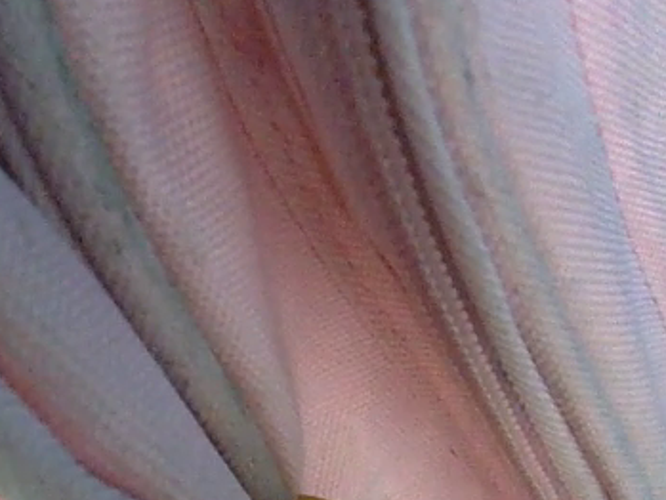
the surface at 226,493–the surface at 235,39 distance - 5.2 centimeters
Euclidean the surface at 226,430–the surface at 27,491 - 2.4 centimeters
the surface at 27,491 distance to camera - 6.1 centimeters
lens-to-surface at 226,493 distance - 7.2 centimeters
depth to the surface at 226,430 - 8.1 centimeters
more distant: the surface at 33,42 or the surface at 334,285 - The surface at 334,285
